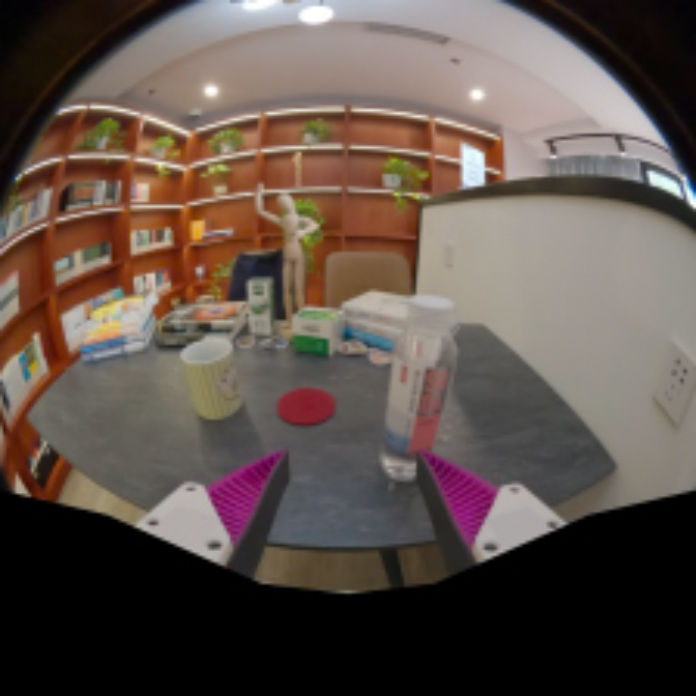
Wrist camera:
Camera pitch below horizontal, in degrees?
26
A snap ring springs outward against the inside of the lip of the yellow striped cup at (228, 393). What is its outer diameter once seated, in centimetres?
7.2
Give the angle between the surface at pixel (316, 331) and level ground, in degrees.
88
